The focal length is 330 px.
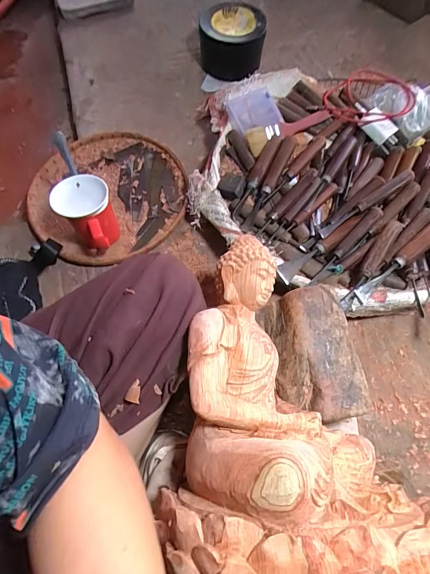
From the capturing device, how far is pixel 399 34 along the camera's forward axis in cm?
94.5

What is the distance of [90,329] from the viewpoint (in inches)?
12.97

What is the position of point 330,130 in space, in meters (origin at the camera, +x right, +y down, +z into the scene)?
(0.225, -0.306, 0.646)

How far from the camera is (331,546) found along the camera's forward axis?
20.2cm

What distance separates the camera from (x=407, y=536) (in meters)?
0.213

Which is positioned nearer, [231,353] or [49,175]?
[231,353]

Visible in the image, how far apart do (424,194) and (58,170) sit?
2.298 ft

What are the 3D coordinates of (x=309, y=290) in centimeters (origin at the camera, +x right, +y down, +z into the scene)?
(12.5, 0.5, 43.6)

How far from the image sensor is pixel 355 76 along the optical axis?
70.9cm

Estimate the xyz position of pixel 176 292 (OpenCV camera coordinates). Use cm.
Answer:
(-4.1, 0.5, 34.7)

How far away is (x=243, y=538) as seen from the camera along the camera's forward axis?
0.207 m

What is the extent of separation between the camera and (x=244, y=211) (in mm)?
552

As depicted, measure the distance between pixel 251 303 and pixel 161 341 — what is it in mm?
111

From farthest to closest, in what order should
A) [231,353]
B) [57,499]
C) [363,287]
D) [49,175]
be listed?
[49,175], [363,287], [231,353], [57,499]

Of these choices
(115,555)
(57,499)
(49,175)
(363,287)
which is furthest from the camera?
(49,175)

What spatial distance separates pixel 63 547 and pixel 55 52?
1.156 m

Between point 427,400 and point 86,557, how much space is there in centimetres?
47.8

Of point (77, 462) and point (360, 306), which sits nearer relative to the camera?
point (77, 462)

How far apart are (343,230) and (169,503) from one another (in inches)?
17.00

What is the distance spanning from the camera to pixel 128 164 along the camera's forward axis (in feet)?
2.300

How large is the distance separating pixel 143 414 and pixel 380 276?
0.373m

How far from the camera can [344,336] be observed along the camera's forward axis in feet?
1.366

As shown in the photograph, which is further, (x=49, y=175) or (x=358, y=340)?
(x=49, y=175)
